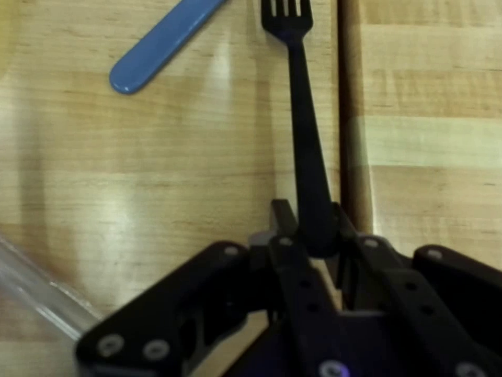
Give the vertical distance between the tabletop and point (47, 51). Approximately 0mm
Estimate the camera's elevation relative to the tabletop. Approximately 188mm
